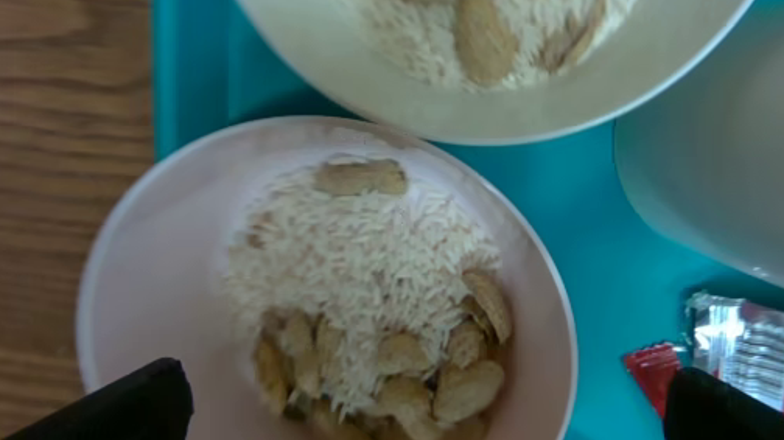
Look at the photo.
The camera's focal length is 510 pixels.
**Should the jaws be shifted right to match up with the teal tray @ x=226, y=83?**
No.

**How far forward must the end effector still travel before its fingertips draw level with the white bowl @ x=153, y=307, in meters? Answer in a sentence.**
The approach-axis offset between the TCP and the white bowl @ x=153, y=307 is 0.041 meters.

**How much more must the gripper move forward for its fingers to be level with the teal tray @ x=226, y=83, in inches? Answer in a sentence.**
The fingertips would draw level with the teal tray @ x=226, y=83 after a forward move of 3.2 inches.

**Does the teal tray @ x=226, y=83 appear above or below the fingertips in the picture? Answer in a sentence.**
The teal tray @ x=226, y=83 appears above the fingertips in the picture.

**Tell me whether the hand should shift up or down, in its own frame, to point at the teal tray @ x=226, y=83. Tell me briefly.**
Shift up.

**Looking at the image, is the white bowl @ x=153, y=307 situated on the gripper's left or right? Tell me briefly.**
The white bowl @ x=153, y=307 is positioned to the gripper's left.

